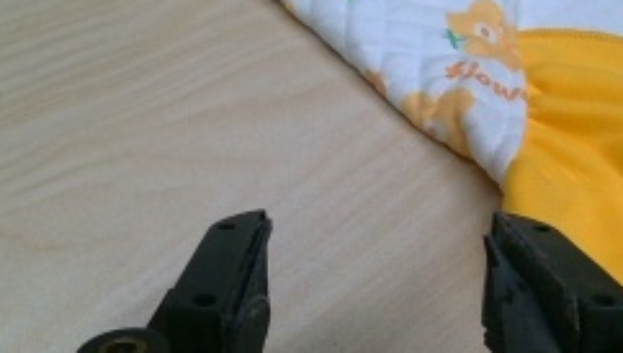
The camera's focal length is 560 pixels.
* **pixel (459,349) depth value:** 4.9 in.
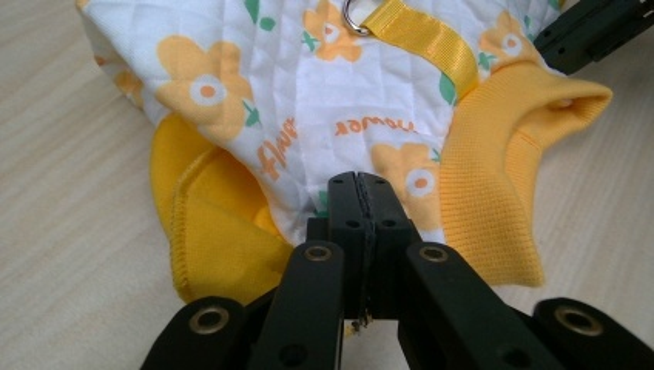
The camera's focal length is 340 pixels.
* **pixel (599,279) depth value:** 5.2 in.
